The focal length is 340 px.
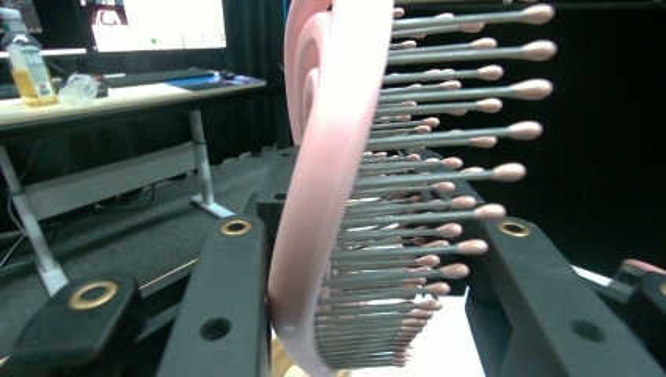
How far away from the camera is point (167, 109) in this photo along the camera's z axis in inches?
41.98

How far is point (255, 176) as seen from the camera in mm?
2325

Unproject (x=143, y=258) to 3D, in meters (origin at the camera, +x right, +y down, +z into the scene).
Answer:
(-0.859, 0.315, 1.538)

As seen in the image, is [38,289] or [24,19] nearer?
[24,19]

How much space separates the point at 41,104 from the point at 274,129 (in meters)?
1.693

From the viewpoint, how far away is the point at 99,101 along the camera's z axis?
1.053 m

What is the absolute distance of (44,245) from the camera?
134.6cm

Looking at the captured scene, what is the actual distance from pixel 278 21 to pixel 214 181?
1172mm

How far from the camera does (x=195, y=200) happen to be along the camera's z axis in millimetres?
1955

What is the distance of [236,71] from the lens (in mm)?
2221

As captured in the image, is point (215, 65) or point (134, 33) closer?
point (134, 33)

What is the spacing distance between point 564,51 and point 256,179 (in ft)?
5.967

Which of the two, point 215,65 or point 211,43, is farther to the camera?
point 215,65

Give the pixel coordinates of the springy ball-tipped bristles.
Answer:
[440,165]

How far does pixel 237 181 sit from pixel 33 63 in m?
1.364

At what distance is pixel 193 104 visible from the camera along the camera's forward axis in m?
1.122

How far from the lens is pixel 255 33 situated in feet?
7.306

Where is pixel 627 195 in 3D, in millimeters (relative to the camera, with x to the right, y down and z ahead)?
(753, 17, 865)
